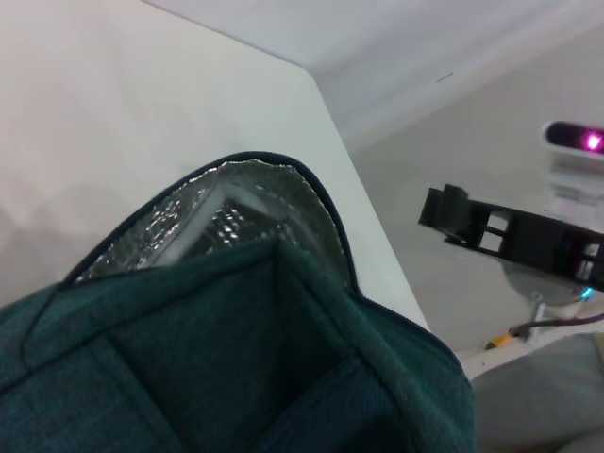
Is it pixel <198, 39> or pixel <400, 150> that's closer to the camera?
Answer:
Pixel <198, 39>.
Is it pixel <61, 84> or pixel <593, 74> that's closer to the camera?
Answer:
Pixel <61, 84>.
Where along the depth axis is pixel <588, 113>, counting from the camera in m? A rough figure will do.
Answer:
Approx. 1.4 m.
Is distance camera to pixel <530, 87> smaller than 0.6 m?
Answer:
No.
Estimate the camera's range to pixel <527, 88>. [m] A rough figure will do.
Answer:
Approx. 1.5 m.
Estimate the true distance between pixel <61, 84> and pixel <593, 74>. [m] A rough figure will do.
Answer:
Approx. 1.4 m.
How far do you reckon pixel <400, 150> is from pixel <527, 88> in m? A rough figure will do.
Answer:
Approx. 0.4 m.
